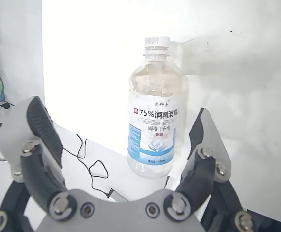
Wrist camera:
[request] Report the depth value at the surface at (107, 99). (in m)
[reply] 0.270 metres
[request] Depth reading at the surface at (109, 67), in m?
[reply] 0.247 metres
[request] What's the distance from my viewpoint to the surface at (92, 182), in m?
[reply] 1.318 metres
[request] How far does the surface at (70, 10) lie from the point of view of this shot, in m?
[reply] 0.233 metres
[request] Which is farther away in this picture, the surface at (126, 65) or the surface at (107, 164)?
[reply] the surface at (107, 164)
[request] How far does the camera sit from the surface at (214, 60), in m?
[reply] 0.194 metres
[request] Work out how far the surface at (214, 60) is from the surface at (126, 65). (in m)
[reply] 0.122 metres
